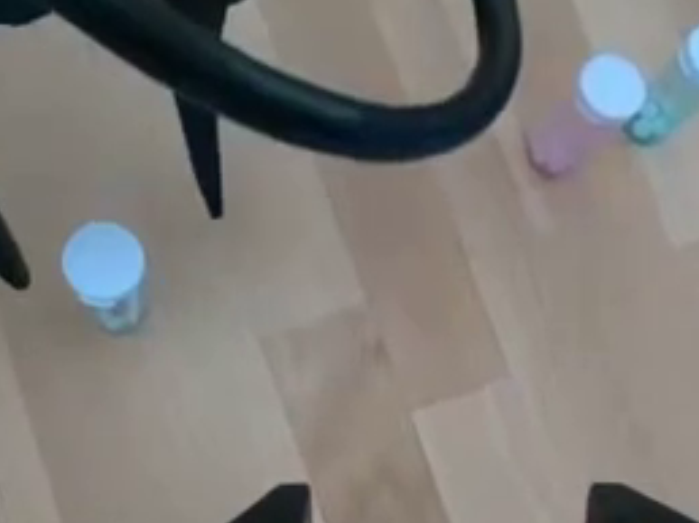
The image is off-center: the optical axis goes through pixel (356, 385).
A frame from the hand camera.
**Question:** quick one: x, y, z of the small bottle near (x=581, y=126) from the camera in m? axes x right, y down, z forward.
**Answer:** 0.089, -0.100, 0.343

